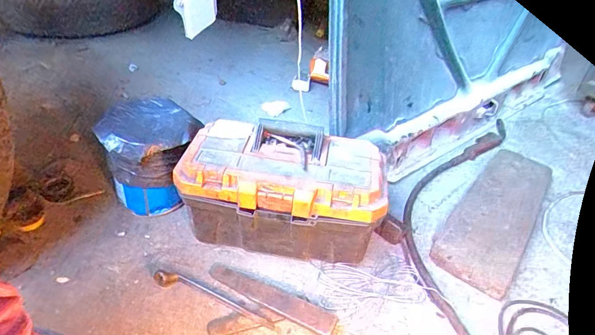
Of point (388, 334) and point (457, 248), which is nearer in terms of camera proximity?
point (388, 334)

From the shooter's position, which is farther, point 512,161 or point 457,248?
point 512,161

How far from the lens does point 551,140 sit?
49.19 inches

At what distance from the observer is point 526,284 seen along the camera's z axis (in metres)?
0.770

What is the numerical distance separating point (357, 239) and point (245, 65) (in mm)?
986

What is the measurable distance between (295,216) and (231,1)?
1590 millimetres

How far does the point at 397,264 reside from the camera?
0.791 m

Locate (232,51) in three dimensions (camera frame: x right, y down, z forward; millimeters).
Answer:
(-264, -470, 1560)

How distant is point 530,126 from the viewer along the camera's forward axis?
1314 mm

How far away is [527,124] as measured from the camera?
1.319m

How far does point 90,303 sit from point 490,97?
46.14 inches

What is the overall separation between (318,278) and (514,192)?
0.569 metres

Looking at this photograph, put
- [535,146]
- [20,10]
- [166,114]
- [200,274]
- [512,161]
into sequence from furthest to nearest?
[20,10]
[535,146]
[512,161]
[166,114]
[200,274]

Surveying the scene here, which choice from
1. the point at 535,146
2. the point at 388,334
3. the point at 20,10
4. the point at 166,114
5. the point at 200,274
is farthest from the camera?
the point at 20,10

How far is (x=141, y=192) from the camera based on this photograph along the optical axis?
0.818 metres

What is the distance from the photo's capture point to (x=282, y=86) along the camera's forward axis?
1404 millimetres

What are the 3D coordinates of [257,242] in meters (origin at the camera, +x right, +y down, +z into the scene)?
(-0.078, 0.149, 0.762)

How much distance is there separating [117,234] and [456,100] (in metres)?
0.941

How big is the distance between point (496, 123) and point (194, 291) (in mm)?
1068

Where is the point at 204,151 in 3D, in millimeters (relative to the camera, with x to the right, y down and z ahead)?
(-175, -30, 726)

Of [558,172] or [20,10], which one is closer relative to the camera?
[558,172]

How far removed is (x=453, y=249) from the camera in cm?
79.4

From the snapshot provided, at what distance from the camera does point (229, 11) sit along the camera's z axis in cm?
192.2
